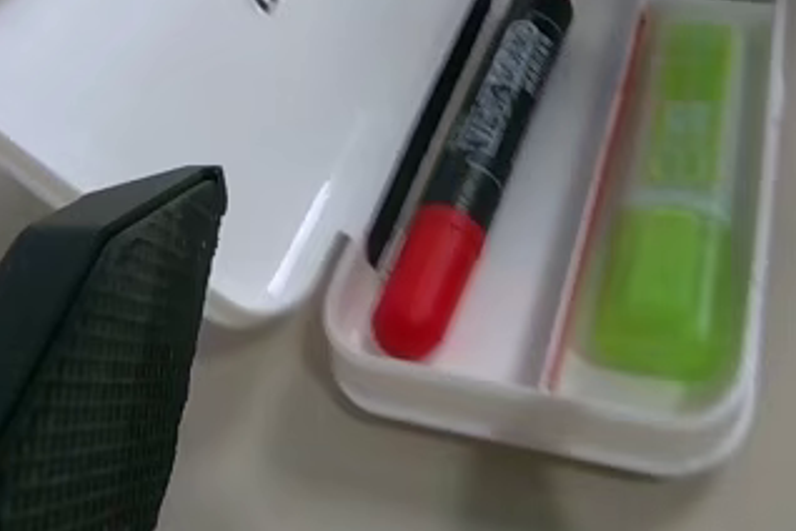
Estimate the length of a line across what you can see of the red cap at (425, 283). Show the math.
Physical span: about 1.6 cm
Opposite edges: (394, 270), (459, 297)
Apparent span = sqrt((459 - 394)^2 + (297 - 270)^2) = 70 px
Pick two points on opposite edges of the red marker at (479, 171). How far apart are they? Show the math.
Physical span: about 1.8 cm
Opposite edges: (440, 156), (505, 182)
Apparent span = sqrt((505 - 440)^2 + (182 - 156)^2) = 70 px
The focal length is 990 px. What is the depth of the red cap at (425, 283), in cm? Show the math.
Depth = focal length * physical span / apparent span = 990 * 1.6 / 70 = 22.6 cm
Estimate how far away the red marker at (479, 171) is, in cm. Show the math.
Depth = focal length * physical span / apparent span = 990 * 1.8 / 70 = 25.5 cm
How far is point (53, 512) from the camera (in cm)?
6.4
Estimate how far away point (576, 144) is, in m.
0.28
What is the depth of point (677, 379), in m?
0.21
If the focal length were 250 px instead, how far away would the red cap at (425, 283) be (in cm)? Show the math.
Depth = focal length * physical span / apparent span = 250 * 1.6 / 70 = 5.7 cm
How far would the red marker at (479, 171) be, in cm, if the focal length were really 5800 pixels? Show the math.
Depth = focal length * physical span / apparent span = 5800 * 1.8 / 70 = 149.1 cm
